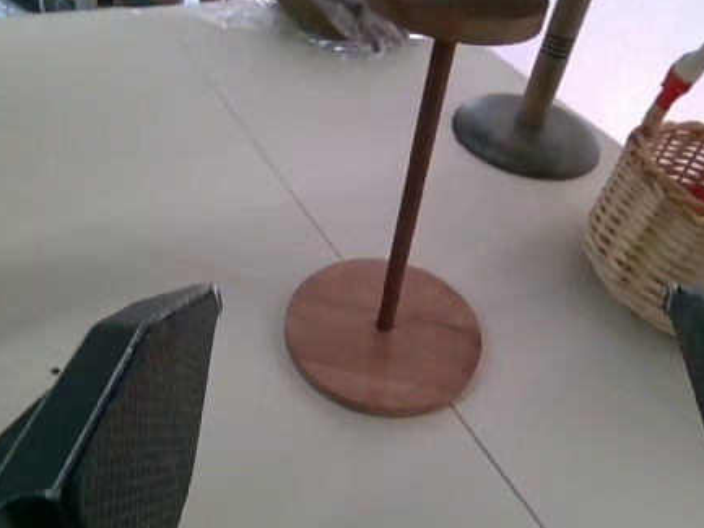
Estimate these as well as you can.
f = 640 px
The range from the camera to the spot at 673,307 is 101 mm.
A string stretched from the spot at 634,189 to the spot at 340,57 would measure 428 mm.
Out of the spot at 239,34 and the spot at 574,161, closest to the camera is the spot at 574,161.
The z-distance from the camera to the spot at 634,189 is 479 mm.
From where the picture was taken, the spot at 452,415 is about 419 mm away.
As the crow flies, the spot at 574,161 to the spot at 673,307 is 610 mm.
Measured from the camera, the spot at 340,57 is 785 mm away.
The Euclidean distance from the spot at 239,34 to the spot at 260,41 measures 31 mm.
